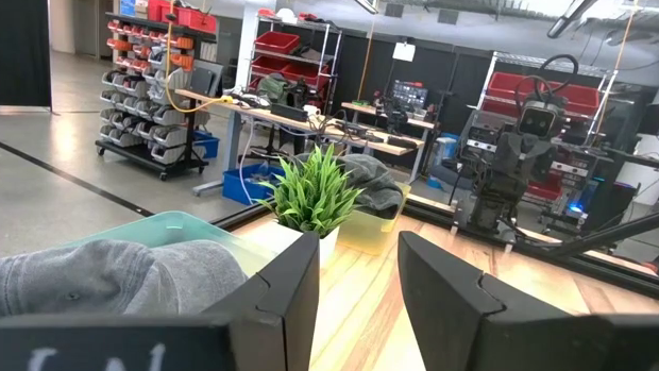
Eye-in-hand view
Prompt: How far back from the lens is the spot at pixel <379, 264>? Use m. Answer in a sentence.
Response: The range from the camera to the spot at pixel <379, 264> is 0.528 metres.

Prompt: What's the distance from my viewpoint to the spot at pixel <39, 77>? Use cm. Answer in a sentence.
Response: Looking through the camera, the spot at pixel <39, 77> is about 395.3 centimetres away.

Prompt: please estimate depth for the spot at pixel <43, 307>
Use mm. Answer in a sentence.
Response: The range from the camera to the spot at pixel <43, 307> is 223 millimetres.

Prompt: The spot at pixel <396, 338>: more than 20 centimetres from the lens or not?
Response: Yes

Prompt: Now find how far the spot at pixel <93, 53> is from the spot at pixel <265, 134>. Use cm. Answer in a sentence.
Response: distance from the spot at pixel <265, 134> to the spot at pixel <93, 53> is roughly 418.8 centimetres

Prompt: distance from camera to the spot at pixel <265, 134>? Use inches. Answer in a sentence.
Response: The spot at pixel <265, 134> has a depth from the camera of 151.3 inches.

